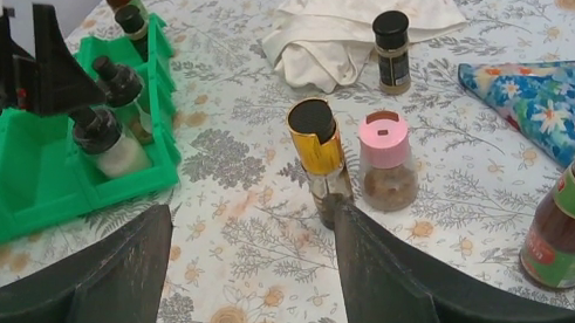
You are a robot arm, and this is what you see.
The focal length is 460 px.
Along the approach direction, how far is the pink-capped jar past the fingertips? [cm]
In the pointing direction, the distance still to close between the jaws and the pink-capped jar is 20.0 cm.
do i go right to grab the pink-capped jar?
yep
